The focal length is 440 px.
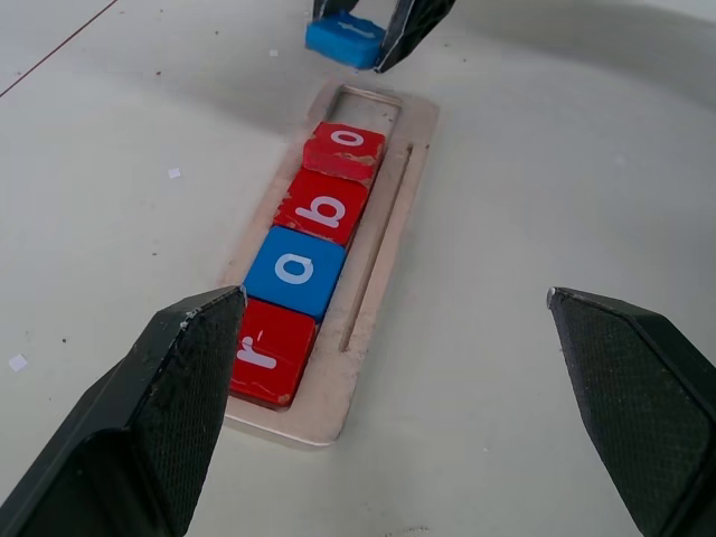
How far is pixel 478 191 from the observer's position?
0.202 meters

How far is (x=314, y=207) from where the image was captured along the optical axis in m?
0.182

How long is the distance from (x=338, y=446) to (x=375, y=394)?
0.072ft

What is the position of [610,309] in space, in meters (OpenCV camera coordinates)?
(0.047, 0.007, 0.081)

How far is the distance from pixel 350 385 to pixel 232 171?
11.3 centimetres

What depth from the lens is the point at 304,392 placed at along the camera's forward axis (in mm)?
151

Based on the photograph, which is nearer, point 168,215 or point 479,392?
point 479,392

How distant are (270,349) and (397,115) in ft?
0.428

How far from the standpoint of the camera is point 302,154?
0.651 feet

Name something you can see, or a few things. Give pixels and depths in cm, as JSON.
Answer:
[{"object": "wooden tray", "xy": [376, 235], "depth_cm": 18.3}]

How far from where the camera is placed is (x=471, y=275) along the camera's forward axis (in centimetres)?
18.3

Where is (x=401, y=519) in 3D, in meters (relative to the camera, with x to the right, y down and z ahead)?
(0.014, 0.079, 0.138)

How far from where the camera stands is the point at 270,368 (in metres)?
0.149

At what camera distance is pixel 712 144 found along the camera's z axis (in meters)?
0.229

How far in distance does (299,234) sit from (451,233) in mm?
66

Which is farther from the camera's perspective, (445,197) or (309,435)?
(445,197)

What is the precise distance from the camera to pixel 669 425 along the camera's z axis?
0.213ft

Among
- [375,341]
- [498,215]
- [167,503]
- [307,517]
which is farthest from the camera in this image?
[498,215]
